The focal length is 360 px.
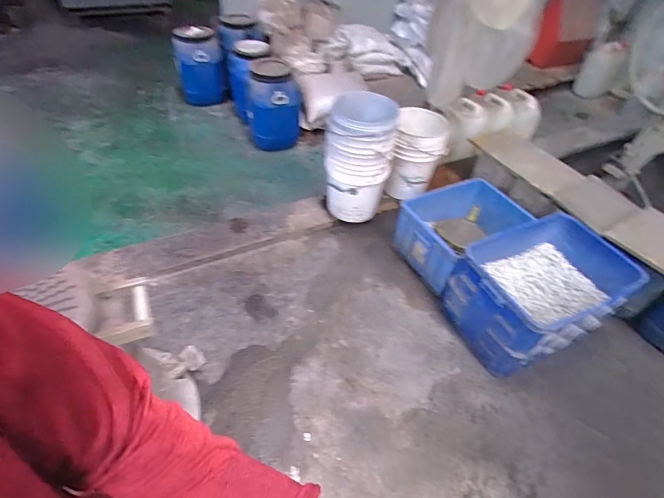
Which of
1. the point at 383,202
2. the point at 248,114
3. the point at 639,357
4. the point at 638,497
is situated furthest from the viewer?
the point at 248,114

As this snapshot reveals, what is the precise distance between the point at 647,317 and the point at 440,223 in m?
1.003

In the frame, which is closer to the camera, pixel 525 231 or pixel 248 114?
pixel 525 231

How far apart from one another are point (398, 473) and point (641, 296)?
4.391 feet

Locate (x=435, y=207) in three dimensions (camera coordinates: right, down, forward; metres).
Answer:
(0.557, -0.227, 1.966)

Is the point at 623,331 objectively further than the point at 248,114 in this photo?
No

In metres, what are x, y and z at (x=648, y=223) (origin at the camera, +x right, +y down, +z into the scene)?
(1.427, -0.116, 1.642)

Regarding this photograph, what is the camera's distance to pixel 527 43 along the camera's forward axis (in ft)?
6.323

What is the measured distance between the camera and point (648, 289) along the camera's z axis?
1.603m

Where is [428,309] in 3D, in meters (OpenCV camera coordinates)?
(0.451, 0.281, 1.710)

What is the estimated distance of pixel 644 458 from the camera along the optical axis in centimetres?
128.8

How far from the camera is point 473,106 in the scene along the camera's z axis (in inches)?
101.24

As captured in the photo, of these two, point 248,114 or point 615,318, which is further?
point 248,114

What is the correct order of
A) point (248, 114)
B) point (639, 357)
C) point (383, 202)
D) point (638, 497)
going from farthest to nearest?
1. point (248, 114)
2. point (383, 202)
3. point (639, 357)
4. point (638, 497)

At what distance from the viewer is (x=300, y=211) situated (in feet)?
6.698

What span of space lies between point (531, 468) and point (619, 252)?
3.253 feet

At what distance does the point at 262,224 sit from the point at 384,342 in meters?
0.850

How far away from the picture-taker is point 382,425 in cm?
131.2

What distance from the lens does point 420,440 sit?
129.0cm

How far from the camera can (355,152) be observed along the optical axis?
66.54 inches

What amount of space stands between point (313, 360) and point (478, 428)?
659 mm

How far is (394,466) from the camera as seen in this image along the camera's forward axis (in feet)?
3.994

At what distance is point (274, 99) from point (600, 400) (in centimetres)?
233.2
